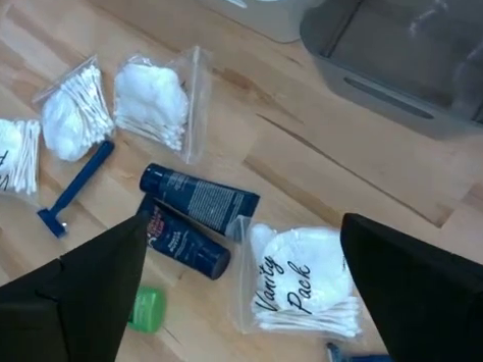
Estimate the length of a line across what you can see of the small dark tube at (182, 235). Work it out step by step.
Physical size ≈ 3.3 cm
Edges: (169, 256), (190, 225)
Size in pixels = √((190 − 169)² + (256 − 225)²) = 37 px
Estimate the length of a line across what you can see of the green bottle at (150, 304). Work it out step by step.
Physical size ≈ 3.7 cm
Edges: (142, 332), (155, 289)
Size in pixels = √((155 − 142)² + (332 − 289)²) = 45 px
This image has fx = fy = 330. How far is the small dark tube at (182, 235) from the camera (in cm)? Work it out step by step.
Depth = focal length × physical size / size in pixels = 330 × 3.3 / 37 = 29.4 cm
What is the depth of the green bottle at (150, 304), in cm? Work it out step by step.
Depth = focal length × physical size / size in pixels = 330 × 3.7 / 45 = 27.1 cm
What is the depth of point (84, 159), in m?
0.353
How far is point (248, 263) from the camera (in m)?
0.278
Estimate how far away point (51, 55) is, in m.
0.382
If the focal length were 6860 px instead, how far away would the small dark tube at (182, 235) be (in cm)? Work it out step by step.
Depth = focal length × physical size / size in pixels = 6860 × 3.3 / 37 = 611.8 cm
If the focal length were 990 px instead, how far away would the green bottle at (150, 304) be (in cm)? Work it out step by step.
Depth = focal length × physical size / size in pixels = 990 × 3.7 / 45 = 81.4 cm
